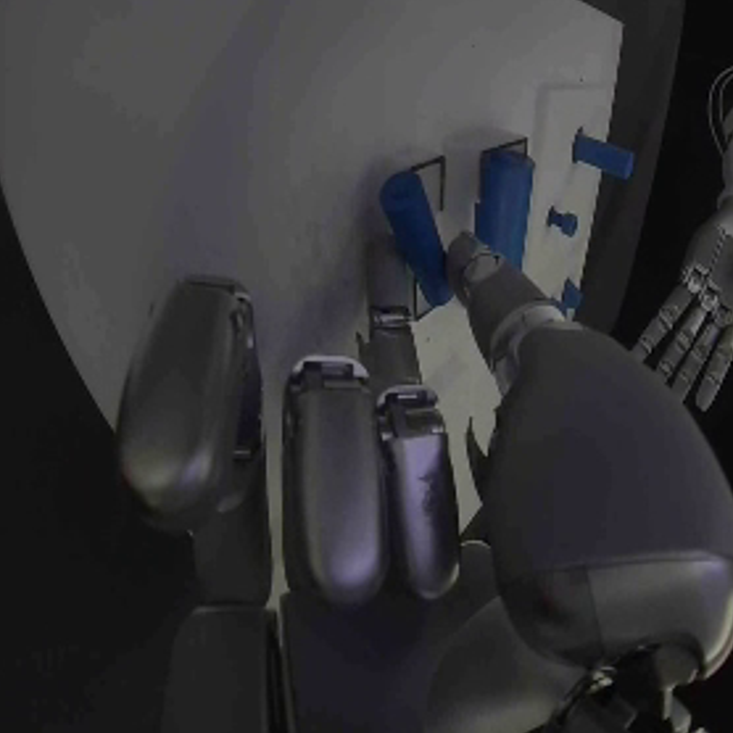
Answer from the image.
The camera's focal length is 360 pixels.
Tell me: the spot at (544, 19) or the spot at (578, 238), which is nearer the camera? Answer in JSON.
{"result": "spot at (544, 19)"}
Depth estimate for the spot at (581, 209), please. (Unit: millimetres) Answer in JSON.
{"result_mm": 260}
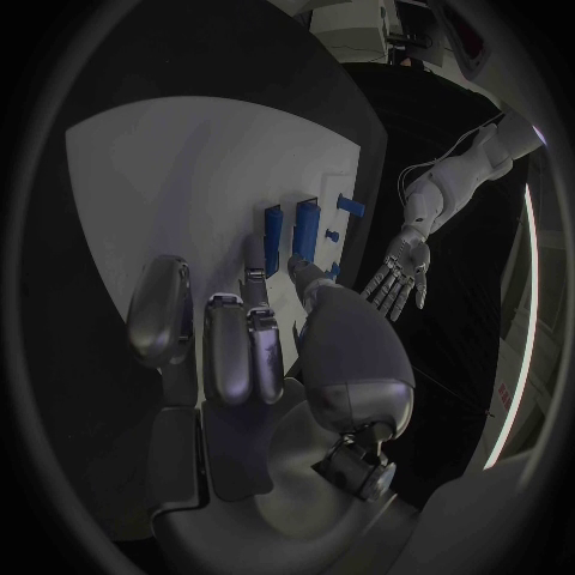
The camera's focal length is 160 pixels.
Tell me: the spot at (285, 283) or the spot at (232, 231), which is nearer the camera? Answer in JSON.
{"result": "spot at (232, 231)"}
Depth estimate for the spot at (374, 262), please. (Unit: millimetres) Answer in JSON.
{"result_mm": 753}
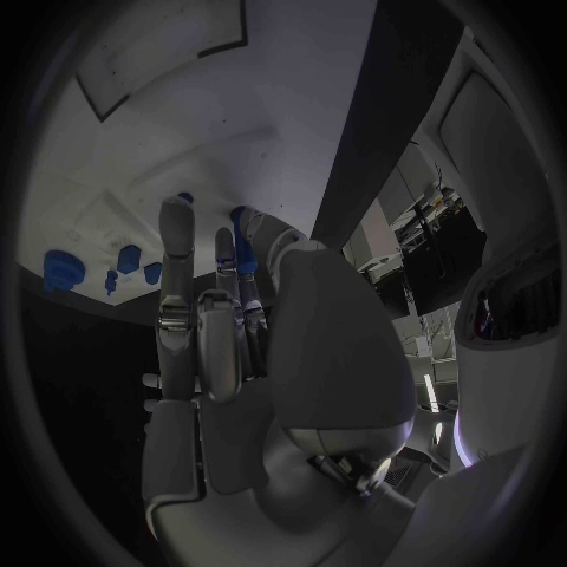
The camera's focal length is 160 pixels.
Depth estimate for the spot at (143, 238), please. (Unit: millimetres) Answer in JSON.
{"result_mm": 113}
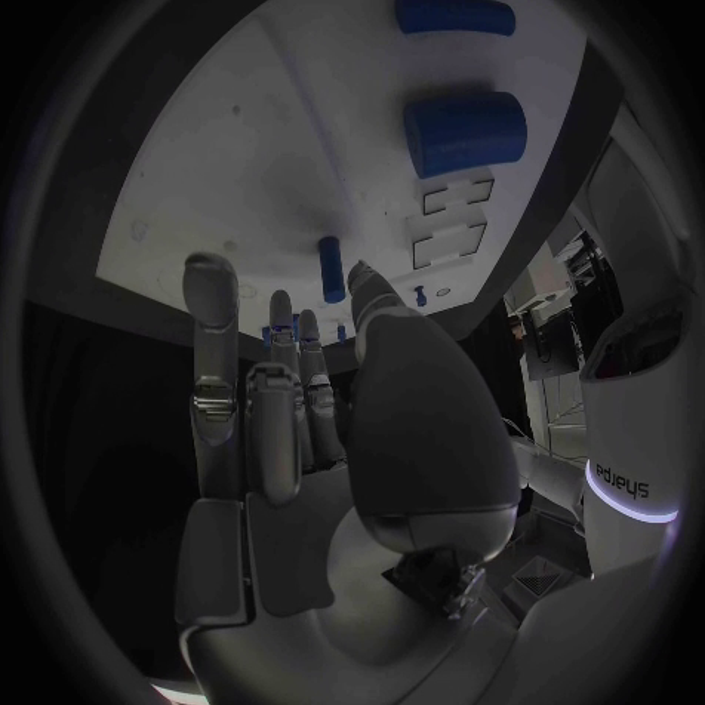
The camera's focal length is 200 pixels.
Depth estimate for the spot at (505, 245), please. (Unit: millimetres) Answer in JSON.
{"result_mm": 192}
